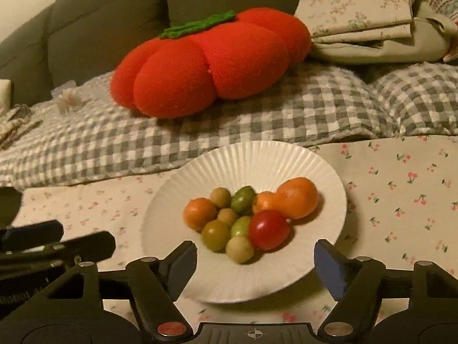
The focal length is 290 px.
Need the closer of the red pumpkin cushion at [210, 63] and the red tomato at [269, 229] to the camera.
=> The red tomato is the nearer one.
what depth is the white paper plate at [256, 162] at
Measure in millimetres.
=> Maybe 338 millimetres.
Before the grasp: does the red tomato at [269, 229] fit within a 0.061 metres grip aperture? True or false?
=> True
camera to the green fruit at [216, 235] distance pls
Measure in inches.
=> Approximately 10.5 inches.
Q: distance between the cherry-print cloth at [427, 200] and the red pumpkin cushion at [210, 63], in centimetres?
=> My estimate is 31.7 centimetres.
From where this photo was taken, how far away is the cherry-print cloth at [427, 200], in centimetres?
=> The cherry-print cloth at [427, 200] sits about 26.7 centimetres away.
